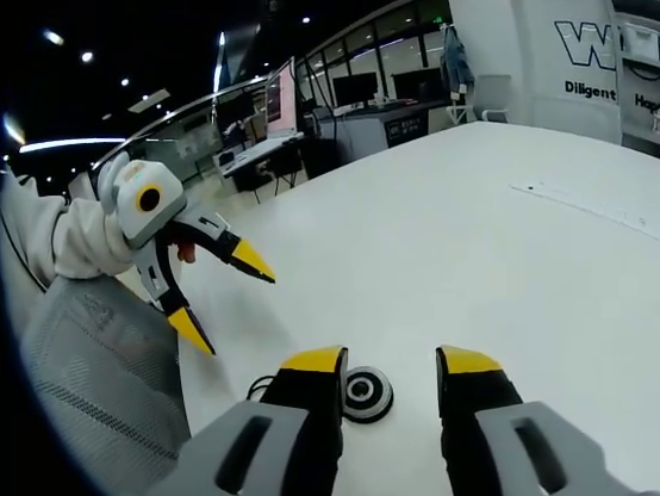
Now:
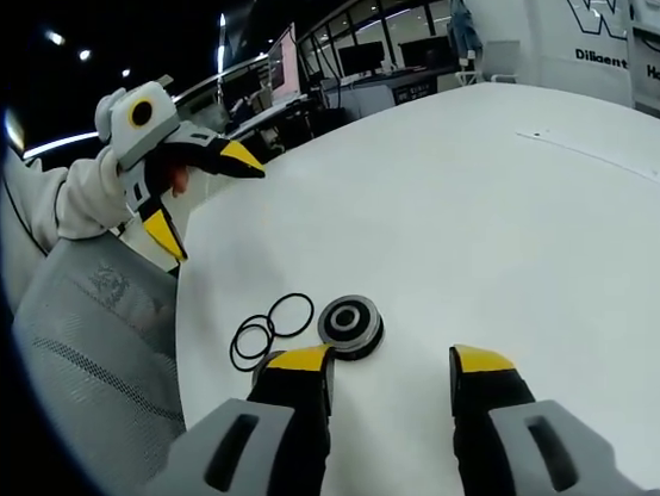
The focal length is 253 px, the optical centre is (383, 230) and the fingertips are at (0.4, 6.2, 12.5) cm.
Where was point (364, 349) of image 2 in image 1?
[377, 416]
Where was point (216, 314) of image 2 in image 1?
[222, 364]
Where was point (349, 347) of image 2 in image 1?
[363, 415]
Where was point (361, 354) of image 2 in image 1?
[374, 419]
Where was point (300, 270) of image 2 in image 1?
[303, 324]
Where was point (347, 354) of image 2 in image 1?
[361, 419]
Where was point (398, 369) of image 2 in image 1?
[407, 430]
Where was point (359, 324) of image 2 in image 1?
[372, 396]
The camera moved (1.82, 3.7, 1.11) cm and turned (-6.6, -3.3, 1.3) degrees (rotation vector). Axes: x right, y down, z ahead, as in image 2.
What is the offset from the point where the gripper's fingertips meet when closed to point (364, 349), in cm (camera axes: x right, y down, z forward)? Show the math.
Match in image 1: (377, 416)
Lens distortion: noticeable, but triangulation still works here
Corrected for the turn = (377, 416) rotated by (6.6, 3.3, -1.3) degrees = (395, 374)
Disparity in x = 395 - 364 = 31 px
Pixels from centre = 395 - 383 = 12 px
Depth = (focal length * move right - pixels from centre * move ahead) / disparity = (253 * 1.82 - 12 * 1.11) / 31 = (460.46 - 13.32) / 31 = 447.14 / 31 = 14.4 cm
Right of the camera: about -1.2 cm
Down from the camera: about 7.4 cm
From the fingertips = (right, down, depth) - fingertips = (-1.2, 7.4, 14.4) - (0.4, 6.2, 12.5) = (-1.6, 1.2, 1.9) cm
If I closed now, would that point be between the fingertips? no
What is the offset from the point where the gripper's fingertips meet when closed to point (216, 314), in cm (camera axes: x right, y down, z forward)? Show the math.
Match in image 1: (222, 364)
Lens distortion: too large to triangulate
Estimated depth: about 20.5 cm
Right of the camera: about -17.0 cm
Down from the camera: about 8.5 cm
From the fingertips = (right, down, depth) - fingertips = (-17.0, 8.5, 20.5) - (0.4, 6.2, 12.5) = (-17.4, 2.3, 8.0) cm
If I closed now, would that point be between the fingertips? no
